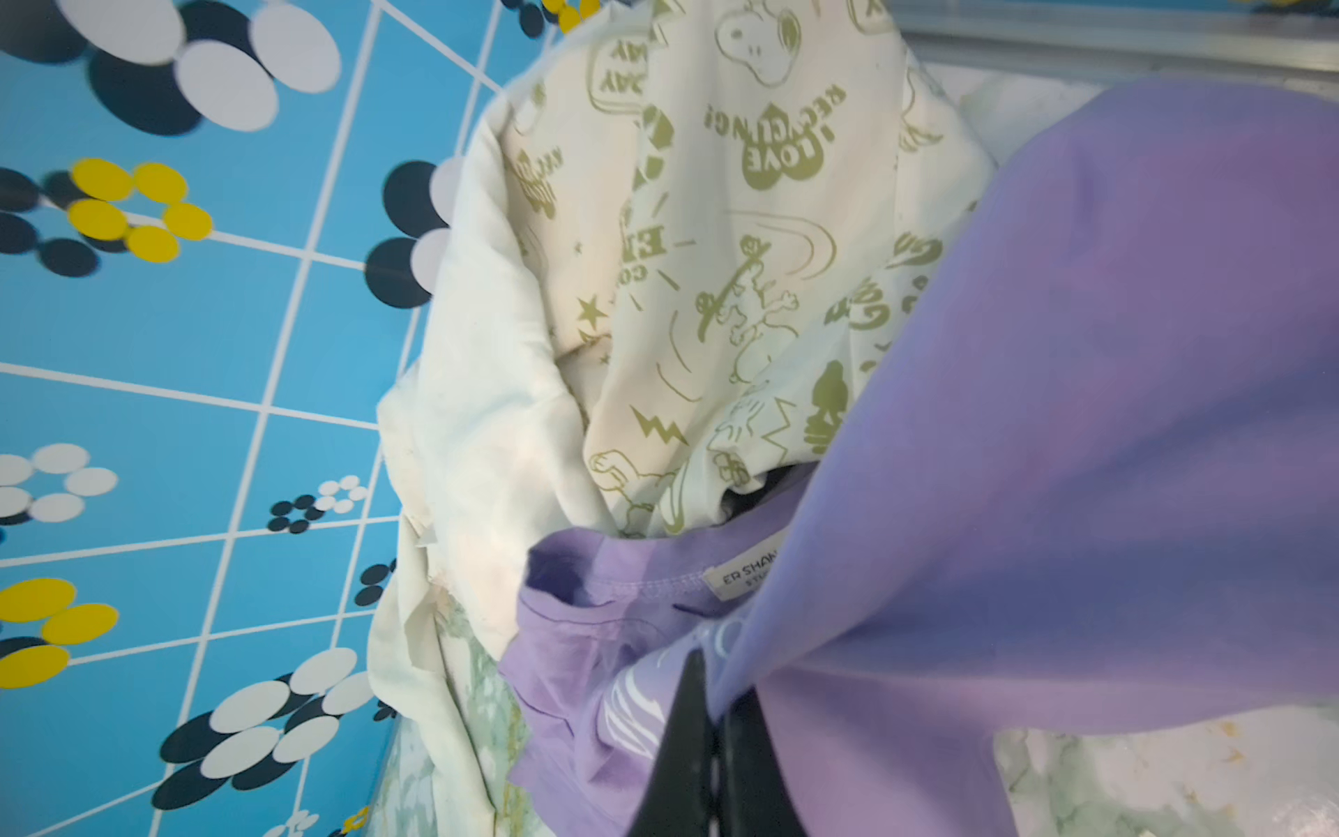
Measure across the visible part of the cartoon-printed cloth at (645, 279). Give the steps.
Real size ≈ 30.3 cm
Opposite edges: (412, 446), (927, 79)
Size in the image = √((927 - 412)² + (446 - 79)²) = 632 px
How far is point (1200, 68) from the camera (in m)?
0.201
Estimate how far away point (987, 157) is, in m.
0.156
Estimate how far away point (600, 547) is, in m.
0.183
